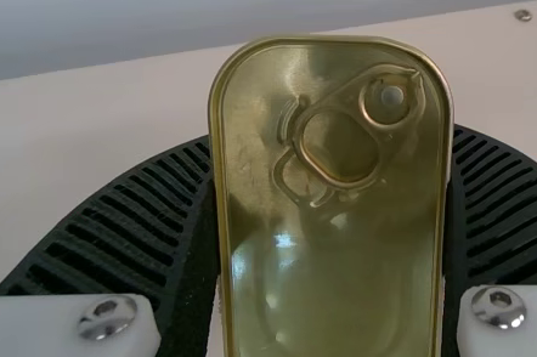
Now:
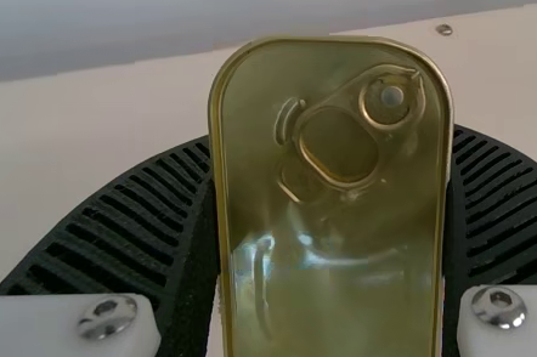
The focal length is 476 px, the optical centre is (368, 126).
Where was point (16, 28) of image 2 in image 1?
[92, 16]
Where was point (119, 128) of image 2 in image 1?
[190, 115]
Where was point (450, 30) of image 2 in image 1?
[529, 16]
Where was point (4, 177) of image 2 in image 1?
[81, 164]
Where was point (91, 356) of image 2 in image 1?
on the gripper
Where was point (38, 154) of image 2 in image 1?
[112, 141]
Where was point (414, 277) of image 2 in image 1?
moved
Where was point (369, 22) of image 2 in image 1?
[439, 8]
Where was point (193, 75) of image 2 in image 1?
hidden
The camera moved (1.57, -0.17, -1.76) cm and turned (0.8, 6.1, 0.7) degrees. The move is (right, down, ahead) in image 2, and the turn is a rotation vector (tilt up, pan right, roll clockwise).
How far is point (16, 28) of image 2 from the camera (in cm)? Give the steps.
Match in image 1: (92, 16)
Lens distortion: small
With the camera's turn undone = (92, 16) rotated by (-0.8, -6.1, -0.7) degrees = (19, 19)
Disparity in y = 19 − 28 = -9 px, too small to triangulate
Estimated depth ≈ 30.5 cm
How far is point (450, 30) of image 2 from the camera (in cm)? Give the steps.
Match in image 1: (529, 16)
Lens distortion: small
With the camera's turn undone = (529, 16) rotated by (-0.8, -6.1, -0.7) degrees = (473, 24)
Disparity in x = 473 − 450 = 23 px
Pixels from centre = 473 − 368 = 105 px
Depth = (focal length × move right − pixels from centre × move ahead) ÷ disparity = (476 × 1.57 − 105 × (-1.76)) ÷ 23 = (747.32 − (-184.8)) ÷ 23 = 932.12 ÷ 23 = 40.5 cm
